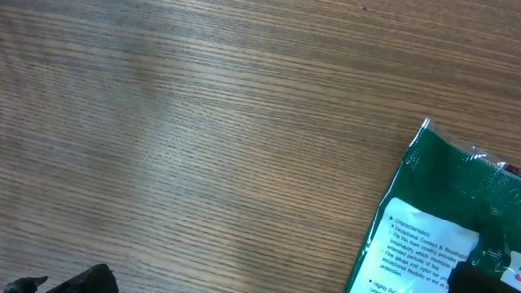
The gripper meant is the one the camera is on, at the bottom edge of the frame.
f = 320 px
(1) Looking down from my wrist, is the green package off to my left? Write 1 for yes and 0 for no.
Solution: 0
(2) Along the approach axis, how far is the green package ahead of the jaws? A rough figure will do. Spell it out.
Solution: three inches
